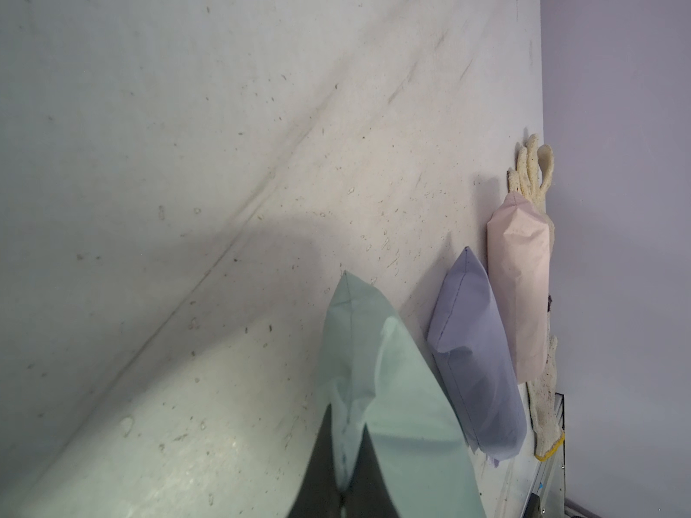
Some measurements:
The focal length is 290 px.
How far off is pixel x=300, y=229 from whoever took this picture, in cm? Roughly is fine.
13 cm
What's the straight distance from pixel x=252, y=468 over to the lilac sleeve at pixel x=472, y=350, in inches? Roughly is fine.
6 in
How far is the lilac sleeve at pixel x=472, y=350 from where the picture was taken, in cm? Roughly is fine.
19 cm
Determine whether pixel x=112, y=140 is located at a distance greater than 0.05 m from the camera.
yes
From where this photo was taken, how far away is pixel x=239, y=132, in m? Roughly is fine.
0.11 m
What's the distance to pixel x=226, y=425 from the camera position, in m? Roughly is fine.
0.12 m
